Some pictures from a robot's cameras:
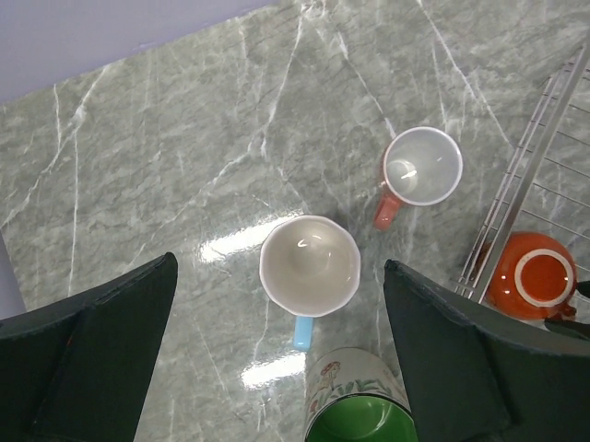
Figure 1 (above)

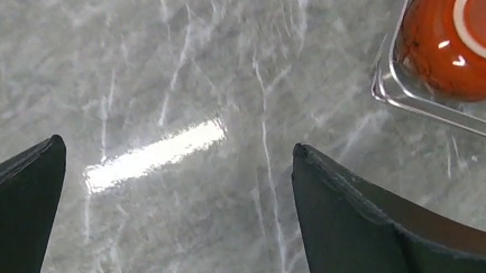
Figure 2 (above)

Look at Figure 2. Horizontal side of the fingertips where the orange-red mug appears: right
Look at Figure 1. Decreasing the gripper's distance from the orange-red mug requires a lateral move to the right.
